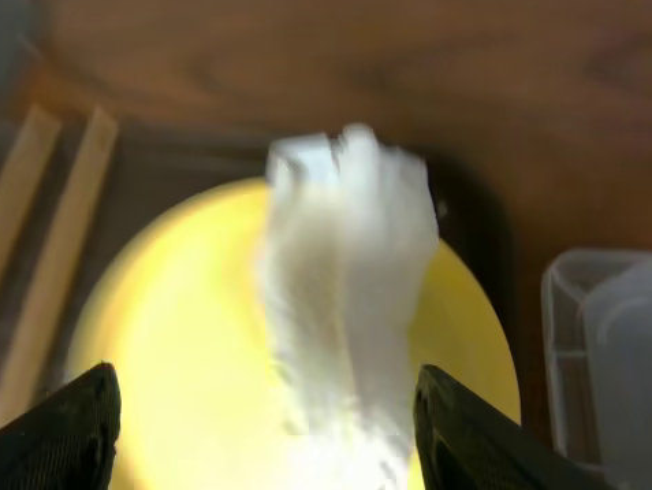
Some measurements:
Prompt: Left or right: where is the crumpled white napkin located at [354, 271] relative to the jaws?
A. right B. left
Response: A

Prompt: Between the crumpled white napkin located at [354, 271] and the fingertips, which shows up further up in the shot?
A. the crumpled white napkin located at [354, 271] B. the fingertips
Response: A

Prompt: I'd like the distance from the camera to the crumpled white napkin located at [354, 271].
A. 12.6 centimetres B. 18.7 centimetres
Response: B

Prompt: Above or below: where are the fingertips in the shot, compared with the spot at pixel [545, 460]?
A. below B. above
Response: B

